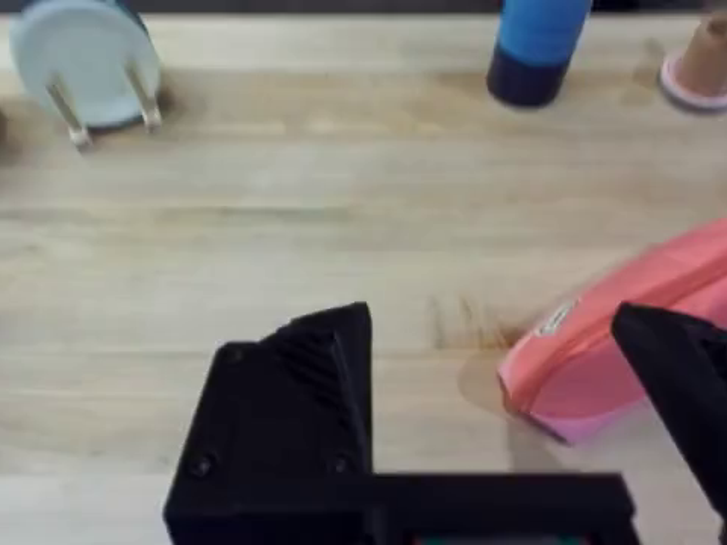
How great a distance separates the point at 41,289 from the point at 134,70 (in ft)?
0.686

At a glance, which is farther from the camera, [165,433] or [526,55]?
[526,55]

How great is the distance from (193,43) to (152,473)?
0.451 m

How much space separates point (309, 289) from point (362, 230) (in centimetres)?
7.3

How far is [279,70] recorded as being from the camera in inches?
23.01

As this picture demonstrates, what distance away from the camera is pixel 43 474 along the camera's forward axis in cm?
38.4

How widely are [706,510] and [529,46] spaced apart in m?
0.394

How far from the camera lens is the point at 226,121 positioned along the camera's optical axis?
547 mm

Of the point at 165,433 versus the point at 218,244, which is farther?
the point at 218,244

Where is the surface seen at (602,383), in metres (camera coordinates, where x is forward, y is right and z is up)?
(0.346, 0.151, -0.070)

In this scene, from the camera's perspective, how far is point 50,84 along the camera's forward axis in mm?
481

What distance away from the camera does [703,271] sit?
0.361 meters

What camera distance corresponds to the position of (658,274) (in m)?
0.364

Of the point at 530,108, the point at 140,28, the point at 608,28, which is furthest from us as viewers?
the point at 608,28

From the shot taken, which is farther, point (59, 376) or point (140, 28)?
point (140, 28)

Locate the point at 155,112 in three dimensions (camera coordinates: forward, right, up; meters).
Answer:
(0.529, -0.198, 0.152)

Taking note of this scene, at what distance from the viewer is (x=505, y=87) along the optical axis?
0.542 m

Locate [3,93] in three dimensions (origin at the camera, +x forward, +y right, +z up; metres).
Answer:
(0.569, -0.368, 0.183)

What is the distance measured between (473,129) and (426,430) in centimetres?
29.9

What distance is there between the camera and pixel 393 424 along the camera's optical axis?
0.398 meters

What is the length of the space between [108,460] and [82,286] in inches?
5.81

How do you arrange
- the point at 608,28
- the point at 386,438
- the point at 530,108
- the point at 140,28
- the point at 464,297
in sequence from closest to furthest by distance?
1. the point at 386,438
2. the point at 464,297
3. the point at 140,28
4. the point at 530,108
5. the point at 608,28

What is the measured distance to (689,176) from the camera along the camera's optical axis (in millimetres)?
509
